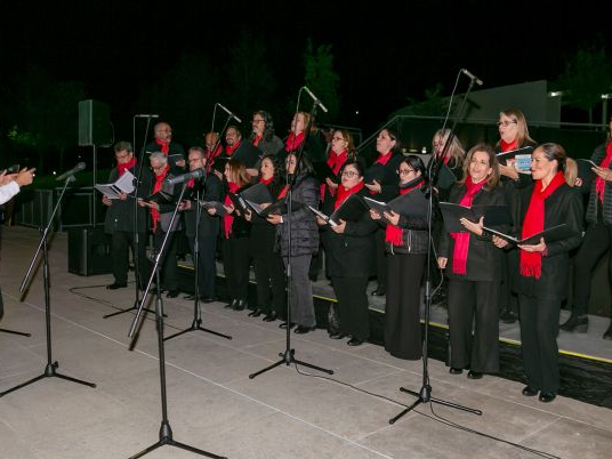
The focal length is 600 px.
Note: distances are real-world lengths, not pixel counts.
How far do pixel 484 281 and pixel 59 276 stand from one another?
6.69 metres

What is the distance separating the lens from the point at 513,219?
4368 mm

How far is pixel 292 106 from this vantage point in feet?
112

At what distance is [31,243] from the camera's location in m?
12.4

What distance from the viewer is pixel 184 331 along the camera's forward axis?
5.85 m

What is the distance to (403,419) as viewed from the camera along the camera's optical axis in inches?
151

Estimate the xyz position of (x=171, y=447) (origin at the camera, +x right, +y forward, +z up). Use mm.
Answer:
(-763, 3476, -1238)

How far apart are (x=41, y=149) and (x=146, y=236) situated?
36529 millimetres

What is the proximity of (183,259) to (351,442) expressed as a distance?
548 cm

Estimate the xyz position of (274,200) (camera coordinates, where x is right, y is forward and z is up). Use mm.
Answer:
(-313, 6030, 293)

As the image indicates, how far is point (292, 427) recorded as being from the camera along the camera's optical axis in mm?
3735

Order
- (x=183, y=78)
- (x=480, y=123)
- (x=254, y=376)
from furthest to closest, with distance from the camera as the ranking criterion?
(x=183, y=78) → (x=480, y=123) → (x=254, y=376)

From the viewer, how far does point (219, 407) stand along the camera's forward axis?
407cm

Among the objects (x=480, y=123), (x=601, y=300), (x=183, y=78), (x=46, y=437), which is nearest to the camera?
(x=46, y=437)

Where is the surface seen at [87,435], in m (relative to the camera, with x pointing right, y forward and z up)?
(-1.31, 3.66, -1.23)

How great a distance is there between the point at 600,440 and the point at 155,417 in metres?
2.73

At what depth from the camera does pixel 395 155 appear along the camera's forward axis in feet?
18.8

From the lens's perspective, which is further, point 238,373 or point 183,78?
point 183,78

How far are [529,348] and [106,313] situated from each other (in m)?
4.56

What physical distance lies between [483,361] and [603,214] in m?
1.47

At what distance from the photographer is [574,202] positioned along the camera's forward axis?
3.90 metres
